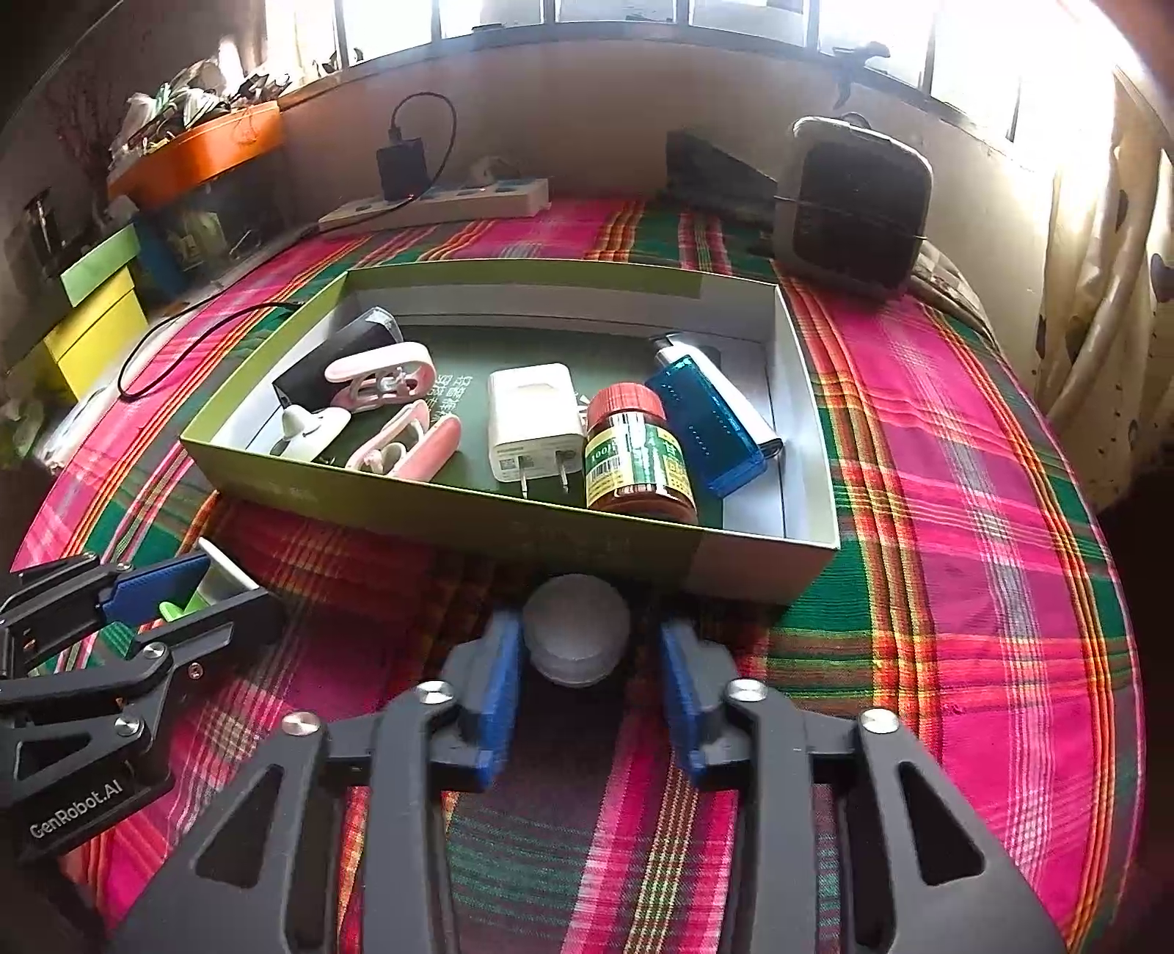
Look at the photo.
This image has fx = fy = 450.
Where the white charger at pixel column 536, row 425 currently is, that's where the white lid at pixel column 577, row 621 should go; what's the move in the camera's left/right, up/down and forward/back directions? (Unit: centimeters) Count right and up and forward as positive.
Answer:
(-1.4, 5.5, 3.4)
Is the white charger too wide to fit between gripper fingers opened all the way to 7 cm?
Answer:
No
